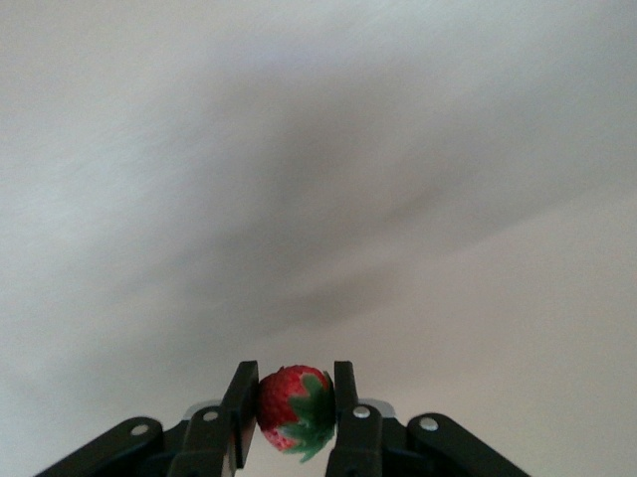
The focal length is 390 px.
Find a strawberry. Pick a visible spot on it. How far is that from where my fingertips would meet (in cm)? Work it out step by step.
Where the fingertips would meet: at (295, 380), depth ≈ 16.4 cm
Strawberry: at (295, 402), depth ≈ 13.5 cm
Forward = object depth − fingertip depth = 13.5 − 16.4 = -2.9 cm
Right of the fingertips ≈ 0.2 cm
Down from the fingertips ≈ -0.2 cm
Straight-line distance = √(forward² + right² + down²) = √((-2.9)² + 0.2² + (-0.2)²) = 2.9 cm
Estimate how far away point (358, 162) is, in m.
0.203
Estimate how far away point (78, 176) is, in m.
0.221
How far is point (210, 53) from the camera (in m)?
0.183
